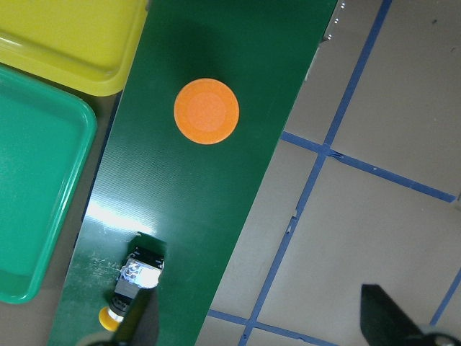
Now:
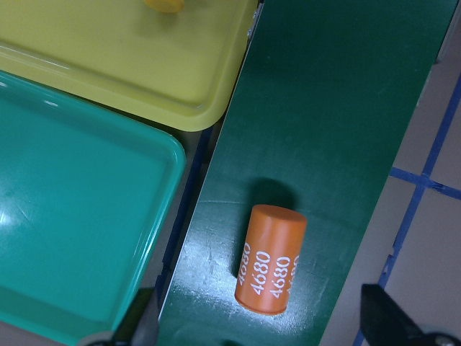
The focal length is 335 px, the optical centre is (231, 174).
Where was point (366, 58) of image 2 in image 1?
[258, 32]
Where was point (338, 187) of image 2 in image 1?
[231, 153]
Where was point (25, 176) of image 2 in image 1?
out of view
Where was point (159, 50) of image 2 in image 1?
[69, 12]
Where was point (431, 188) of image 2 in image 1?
[331, 157]
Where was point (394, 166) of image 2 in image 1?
[298, 135]
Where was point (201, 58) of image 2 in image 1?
[112, 22]
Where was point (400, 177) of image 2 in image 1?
[303, 146]
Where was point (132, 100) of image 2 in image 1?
[38, 63]
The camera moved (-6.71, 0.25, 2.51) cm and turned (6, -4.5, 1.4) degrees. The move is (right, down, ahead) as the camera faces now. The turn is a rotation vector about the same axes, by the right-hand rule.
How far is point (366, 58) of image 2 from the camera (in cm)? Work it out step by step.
Same point in image 1: (258, 32)
Lens distortion: small
Without the rotation = (258, 32) rotated by (-6, 4.5, -1.4) degrees = (280, 70)
Parallax in x = 280 - 366 = -86 px
Pixels from centre = 280 - 231 = 49 px
Depth = (focal length * move right - pixels from centre * move ahead) / parallax = (335 * (-6.71) - 49 * 2.51) / (-86) = (-2247.85 - 122.99) / (-86) = -2370.84 / (-86) = 27.6 cm
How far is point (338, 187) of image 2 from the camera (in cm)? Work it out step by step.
Same point in image 1: (231, 153)
Lens distortion: small
Without the rotation = (231, 153) rotated by (-6, 4.5, -1.4) degrees = (257, 188)
Parallax in x = 257 - 338 = -81 px
Pixels from centre = 257 - 231 = 26 px
Depth = (focal length * move right - pixels from centre * move ahead) / parallax = (335 * (-6.71) - 26 * 2.51) / (-81) = (-2247.85 - 65.26) / (-81) = -2313.11 / (-81) = 28.6 cm
